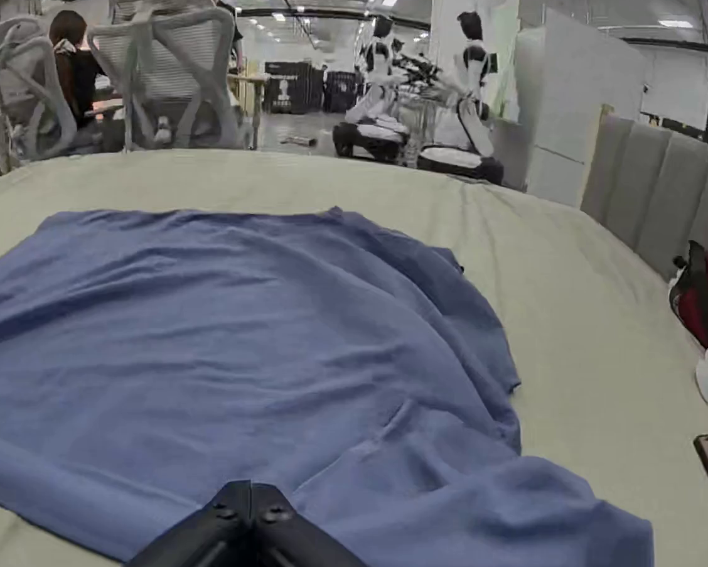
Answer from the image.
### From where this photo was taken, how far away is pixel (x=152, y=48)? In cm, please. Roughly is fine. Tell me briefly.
The z-distance from the camera to pixel (x=152, y=48) is 84 centimeters.

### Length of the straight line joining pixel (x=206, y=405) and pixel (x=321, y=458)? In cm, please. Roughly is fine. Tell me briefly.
distance from pixel (x=206, y=405) to pixel (x=321, y=458) is roughly 8 centimeters

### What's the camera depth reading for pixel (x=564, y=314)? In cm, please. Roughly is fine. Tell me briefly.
The estimated depth of pixel (x=564, y=314) from the camera is 42 centimeters.

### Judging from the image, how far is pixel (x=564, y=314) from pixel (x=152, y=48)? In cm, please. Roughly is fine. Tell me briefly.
The direct distance between pixel (x=564, y=314) and pixel (x=152, y=48) works out to 122 centimeters.

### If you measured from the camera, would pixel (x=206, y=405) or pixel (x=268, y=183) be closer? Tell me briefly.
Pixel (x=206, y=405) and pixel (x=268, y=183) differ in depth, and the closer of them is pixel (x=206, y=405).

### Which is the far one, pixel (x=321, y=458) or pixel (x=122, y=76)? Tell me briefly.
Between pixel (x=321, y=458) and pixel (x=122, y=76), the greater distance from the camera belongs to pixel (x=122, y=76).

